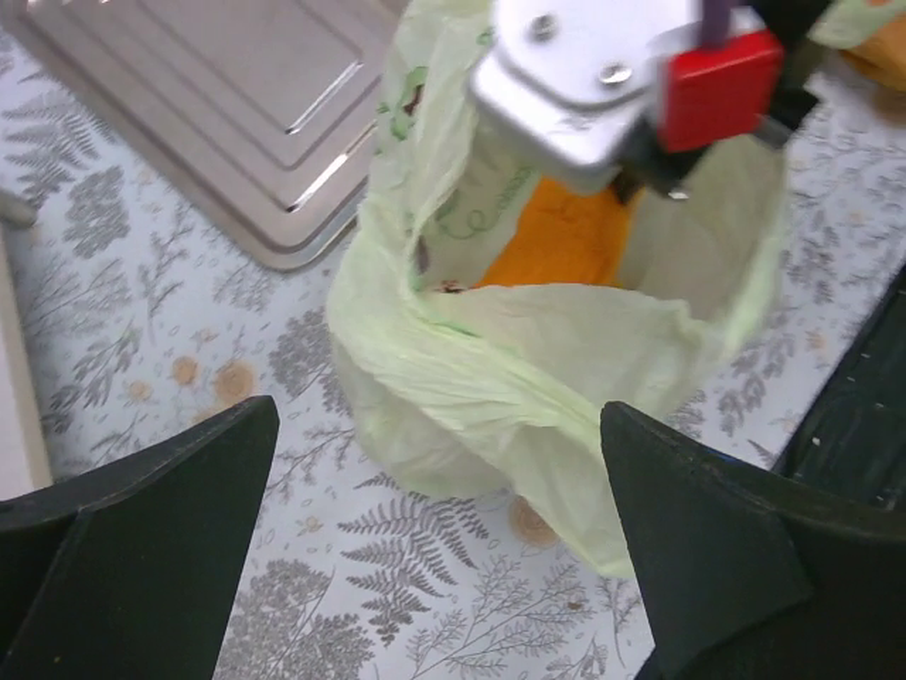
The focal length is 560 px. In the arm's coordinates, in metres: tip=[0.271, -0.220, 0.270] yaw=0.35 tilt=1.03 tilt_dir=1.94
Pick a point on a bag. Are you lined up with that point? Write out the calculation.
Bag: at (479, 388)
Spot straight below the gripper: (444, 417)
Gap right in the picture: about 0.014 m
Gap up in the picture: about 0.011 m
Picture right, in the arm's axes = (cos(yaw), sin(yaw)) = (cos(0.35), sin(0.35)) = (0.939, 0.343)
Picture up, in the arm's axes = (-sin(yaw), cos(yaw)) = (-0.343, 0.939)
Move = gap right * picture right + gap up * picture up = 0.014 * (0.939, 0.343) + 0.011 * (-0.343, 0.939) = (0.009, 0.015) m
Goal = tip + move = (0.271, -0.220) + (0.009, 0.015) = (0.280, -0.205) m
Distance to move = sqrt(0.009^2 + 0.015^2) = 0.017 m
Lined up (within 0.02 m)? 0.017 < 0.02, so yes
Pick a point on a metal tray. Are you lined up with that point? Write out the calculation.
Metal tray: at (247, 98)
Spot straight below the gripper: (444, 417)
Gap right in the picture: about -0.161 m
Gap up in the picture: about 0.249 m
Picture right, in the arm's axes = (cos(yaw), sin(yaw)) = (cos(0.35), sin(0.35)) = (0.939, 0.343)
Picture up, in the arm's axes = (-sin(yaw), cos(yaw)) = (-0.343, 0.939)
Move = gap right * picture right + gap up * picture up = -0.161 * (0.939, 0.343) + 0.249 * (-0.343, 0.939) = (-0.237, 0.179) m
Goal = tip + move = (0.271, -0.220) + (-0.237, 0.179) = (0.034, -0.041) m
Distance to move = sqrt((-0.237)^2 + 0.179^2) = 0.297 m
Lined up (within 0.02 m)? 0.297 >= 0.02, so no
